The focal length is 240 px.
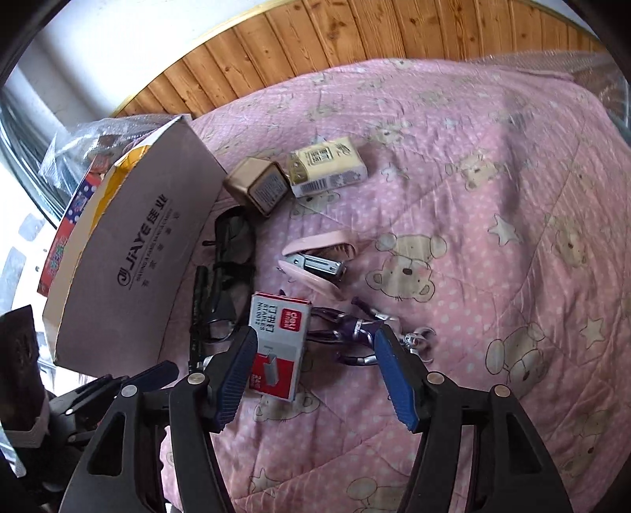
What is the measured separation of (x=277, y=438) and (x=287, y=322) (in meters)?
0.09

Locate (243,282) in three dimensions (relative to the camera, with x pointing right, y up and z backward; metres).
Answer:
(-0.064, -0.014, -0.210)

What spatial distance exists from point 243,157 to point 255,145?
0.097ft

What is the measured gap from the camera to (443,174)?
202 millimetres

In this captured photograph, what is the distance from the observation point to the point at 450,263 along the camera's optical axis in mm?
159

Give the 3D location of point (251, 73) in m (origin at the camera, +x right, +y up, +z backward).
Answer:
(-0.166, 0.501, -0.465)

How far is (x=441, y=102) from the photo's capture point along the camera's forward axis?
26.1cm

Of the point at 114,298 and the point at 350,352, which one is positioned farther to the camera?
the point at 114,298

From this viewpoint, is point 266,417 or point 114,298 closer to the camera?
point 266,417

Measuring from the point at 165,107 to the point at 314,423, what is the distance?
0.90 meters

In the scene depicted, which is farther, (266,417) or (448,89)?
(448,89)

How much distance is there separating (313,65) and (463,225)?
53.7 centimetres

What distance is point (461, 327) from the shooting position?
131 millimetres

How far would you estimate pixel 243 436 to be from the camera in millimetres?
150

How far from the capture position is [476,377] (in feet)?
0.35

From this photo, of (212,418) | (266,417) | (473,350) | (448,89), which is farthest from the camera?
(448,89)

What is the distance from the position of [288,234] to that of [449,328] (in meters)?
0.16

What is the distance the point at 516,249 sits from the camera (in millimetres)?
130

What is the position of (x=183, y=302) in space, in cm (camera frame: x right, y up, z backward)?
(-14.6, -3.9, -23.8)

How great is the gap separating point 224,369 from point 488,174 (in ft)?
0.81

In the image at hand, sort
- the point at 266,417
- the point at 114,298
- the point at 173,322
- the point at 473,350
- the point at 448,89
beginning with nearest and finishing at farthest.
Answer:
the point at 473,350
the point at 266,417
the point at 114,298
the point at 173,322
the point at 448,89

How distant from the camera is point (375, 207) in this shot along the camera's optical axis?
211mm

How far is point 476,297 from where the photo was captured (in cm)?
13.4
